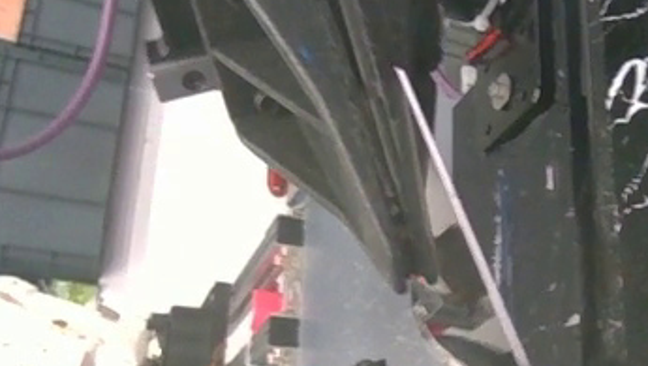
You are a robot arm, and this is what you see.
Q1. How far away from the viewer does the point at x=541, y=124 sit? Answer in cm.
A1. 40.0 cm

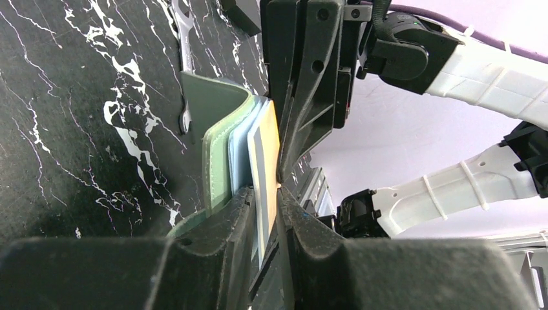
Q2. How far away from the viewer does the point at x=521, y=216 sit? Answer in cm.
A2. 65.6 cm

